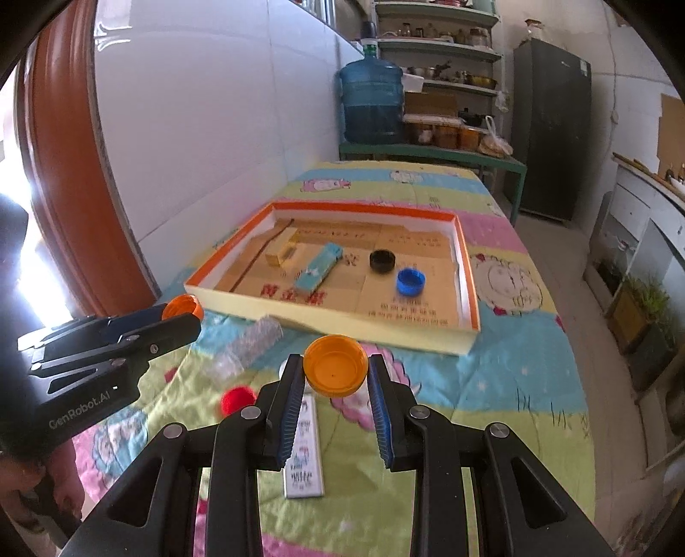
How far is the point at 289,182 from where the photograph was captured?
25.41 inches

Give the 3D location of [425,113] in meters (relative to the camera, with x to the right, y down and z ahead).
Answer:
(0.381, -0.787, 0.923)

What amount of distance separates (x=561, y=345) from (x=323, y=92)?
988 millimetres

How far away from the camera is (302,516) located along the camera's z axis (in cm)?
12.3

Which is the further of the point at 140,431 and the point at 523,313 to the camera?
the point at 523,313

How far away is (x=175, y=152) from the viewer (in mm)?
289

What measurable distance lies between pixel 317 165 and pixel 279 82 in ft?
1.013

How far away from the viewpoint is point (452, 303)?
258 mm

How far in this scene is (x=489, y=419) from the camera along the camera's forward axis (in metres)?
0.163

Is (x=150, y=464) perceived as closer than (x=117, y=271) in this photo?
Yes

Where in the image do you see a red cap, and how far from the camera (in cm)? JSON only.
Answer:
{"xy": [237, 398], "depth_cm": 18.7}

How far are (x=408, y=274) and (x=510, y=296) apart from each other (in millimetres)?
130

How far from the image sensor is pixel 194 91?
27.5 centimetres

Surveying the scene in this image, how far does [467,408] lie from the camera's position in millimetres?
174

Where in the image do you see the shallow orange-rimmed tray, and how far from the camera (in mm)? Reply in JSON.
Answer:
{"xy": [342, 323], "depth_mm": 222}

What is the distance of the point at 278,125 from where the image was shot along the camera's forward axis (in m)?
0.534

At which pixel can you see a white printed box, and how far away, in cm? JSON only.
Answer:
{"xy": [305, 454], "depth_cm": 14.9}

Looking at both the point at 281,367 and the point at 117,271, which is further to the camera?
the point at 117,271

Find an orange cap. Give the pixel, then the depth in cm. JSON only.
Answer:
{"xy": [336, 364], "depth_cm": 11.9}

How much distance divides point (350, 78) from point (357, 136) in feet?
0.885

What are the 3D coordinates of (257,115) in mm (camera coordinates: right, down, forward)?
(-174, -375, 451)
